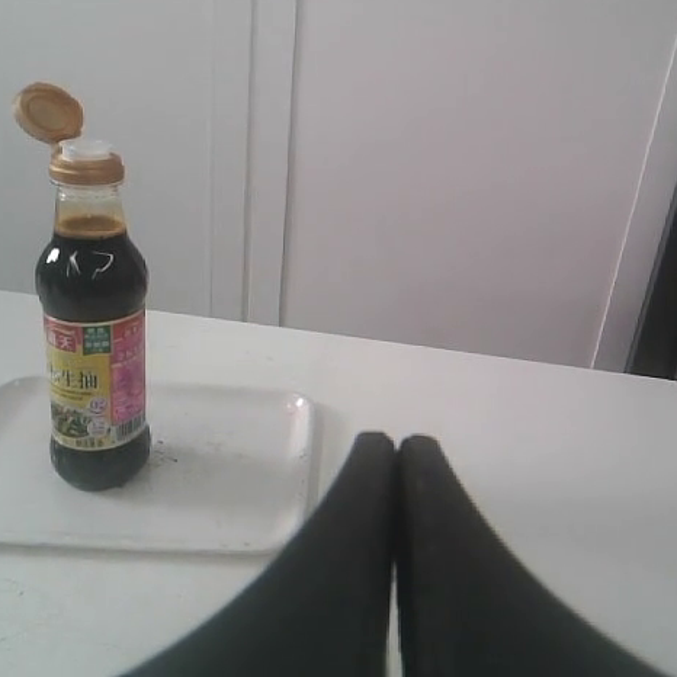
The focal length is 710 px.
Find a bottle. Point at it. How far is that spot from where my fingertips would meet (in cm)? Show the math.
Where the fingertips would meet: pixel (392, 488), depth ~ 12.0 cm
Bottle: pixel (93, 278), depth ~ 44.0 cm
Ahead = object depth - fingertip depth = 44.0 - 12.0 = 32.0 cm
Right of the fingertips ~ -18.4 cm
Down from the fingertips ~ -4.4 cm
Straight-line distance = sqrt(ahead**2 + right**2 + down**2) = sqrt(32.0**2 + (-18.4)**2 + (-4.4)**2) = 37.2 cm
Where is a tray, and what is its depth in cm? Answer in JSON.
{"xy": [221, 487], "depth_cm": 51.7}
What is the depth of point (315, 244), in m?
1.211
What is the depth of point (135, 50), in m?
1.106
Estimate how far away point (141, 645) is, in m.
0.395
